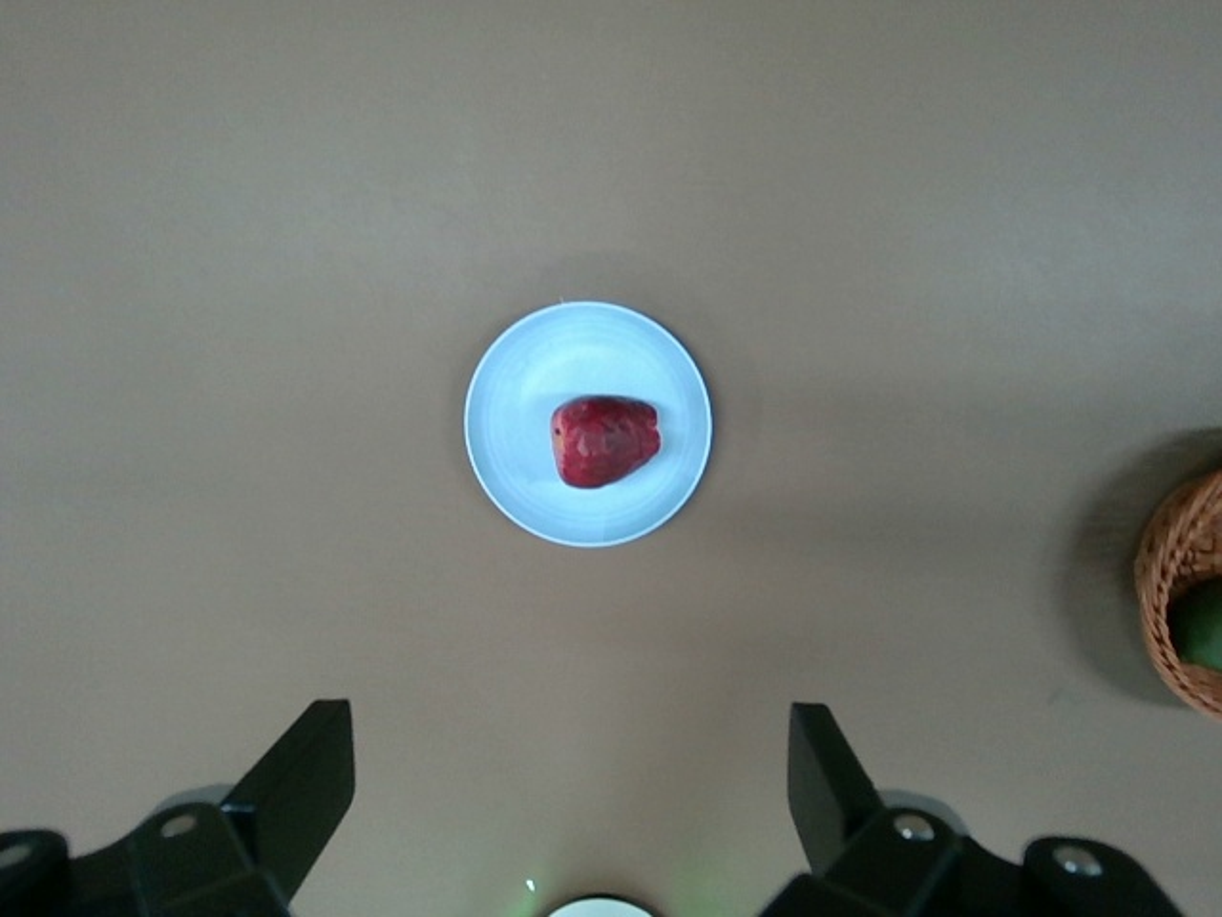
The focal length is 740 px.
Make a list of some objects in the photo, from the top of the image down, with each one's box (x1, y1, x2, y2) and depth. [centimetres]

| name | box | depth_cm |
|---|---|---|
| light blue plate | [466, 302, 712, 548] | 60.4 |
| red apple | [552, 395, 661, 489] | 54.6 |
| brown wicker basket | [1134, 472, 1222, 720] | 54.3 |

